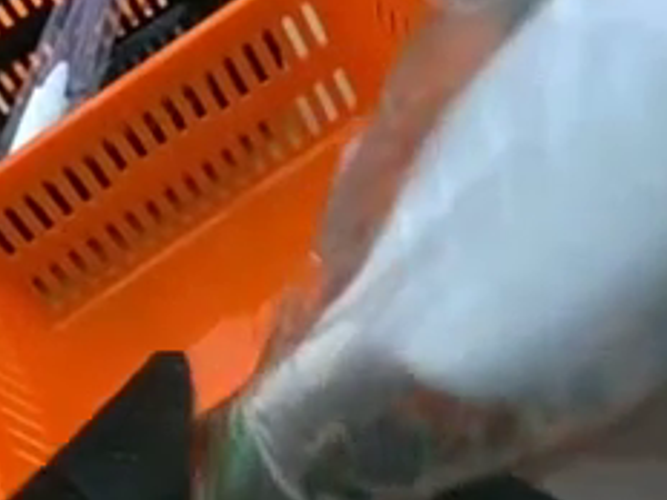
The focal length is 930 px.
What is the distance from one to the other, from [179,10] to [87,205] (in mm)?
119

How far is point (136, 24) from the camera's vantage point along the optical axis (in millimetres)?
356

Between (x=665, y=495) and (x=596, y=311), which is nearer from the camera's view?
(x=596, y=311)

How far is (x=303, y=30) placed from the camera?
27.4 centimetres

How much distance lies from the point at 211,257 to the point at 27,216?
0.188ft

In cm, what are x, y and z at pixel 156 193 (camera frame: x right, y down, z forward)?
(-5.4, -1.7, 28.0)

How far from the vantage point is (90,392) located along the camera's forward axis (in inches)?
10.32

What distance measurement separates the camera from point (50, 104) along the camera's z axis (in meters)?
0.305

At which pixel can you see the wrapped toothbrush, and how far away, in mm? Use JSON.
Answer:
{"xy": [369, 383], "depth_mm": 74}

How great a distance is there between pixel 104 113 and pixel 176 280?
5.6cm

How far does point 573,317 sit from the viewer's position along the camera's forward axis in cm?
6.6

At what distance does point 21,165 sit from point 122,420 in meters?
0.188

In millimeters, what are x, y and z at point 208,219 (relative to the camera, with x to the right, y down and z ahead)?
(-40, -10, 292)

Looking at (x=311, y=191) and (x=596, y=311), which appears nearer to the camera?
(x=596, y=311)

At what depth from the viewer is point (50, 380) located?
0.254 metres

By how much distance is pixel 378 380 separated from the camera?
0.073m

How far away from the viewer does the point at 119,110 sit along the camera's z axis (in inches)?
10.23
